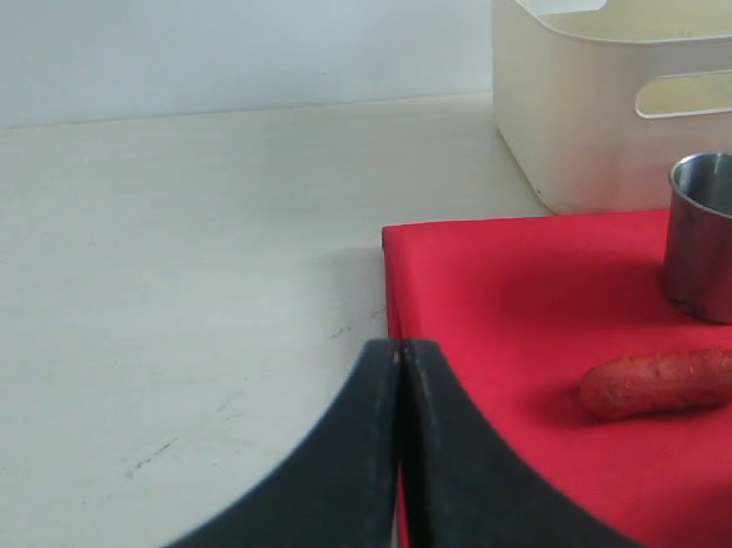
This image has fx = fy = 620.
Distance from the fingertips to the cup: 0.287 meters.
